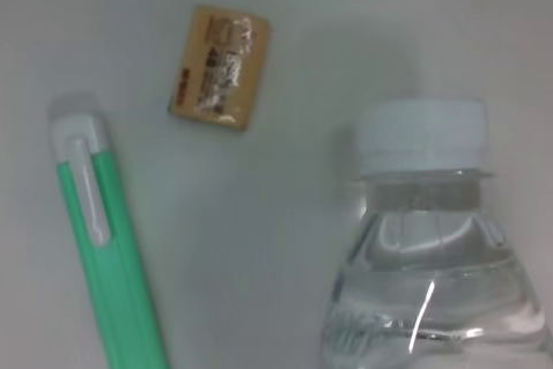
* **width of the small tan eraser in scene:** 2.2 cm.
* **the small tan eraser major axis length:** 3.2 cm.
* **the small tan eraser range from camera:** 19.9 cm.
